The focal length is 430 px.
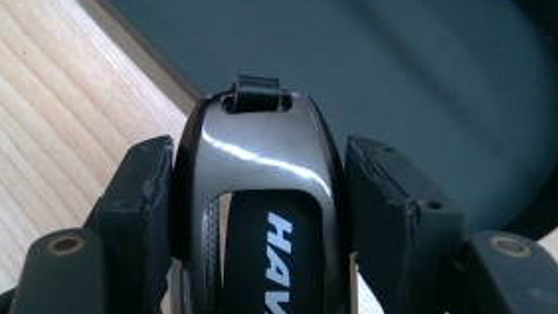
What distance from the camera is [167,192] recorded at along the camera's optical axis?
0.286ft

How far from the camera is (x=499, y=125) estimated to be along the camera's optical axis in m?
0.21

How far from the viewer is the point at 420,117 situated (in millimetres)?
208

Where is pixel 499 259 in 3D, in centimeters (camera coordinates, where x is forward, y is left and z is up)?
(6.9, -3.2, -1.5)

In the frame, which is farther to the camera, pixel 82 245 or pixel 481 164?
pixel 481 164

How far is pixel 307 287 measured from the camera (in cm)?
8.8

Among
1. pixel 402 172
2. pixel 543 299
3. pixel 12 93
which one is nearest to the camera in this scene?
pixel 543 299

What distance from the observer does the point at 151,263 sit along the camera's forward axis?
7.4 cm

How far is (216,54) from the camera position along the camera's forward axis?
0.20 m

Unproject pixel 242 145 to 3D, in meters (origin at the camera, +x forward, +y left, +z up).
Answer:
(0.094, 0.008, 0.003)

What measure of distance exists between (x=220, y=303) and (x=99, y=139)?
12.6 centimetres

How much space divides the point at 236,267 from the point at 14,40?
169 mm

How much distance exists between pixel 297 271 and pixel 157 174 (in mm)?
34

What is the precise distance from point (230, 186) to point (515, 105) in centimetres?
17.5

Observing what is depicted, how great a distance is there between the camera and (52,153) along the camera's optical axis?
181 mm

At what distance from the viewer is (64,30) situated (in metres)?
0.19

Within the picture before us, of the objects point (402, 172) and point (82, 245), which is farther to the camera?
point (402, 172)
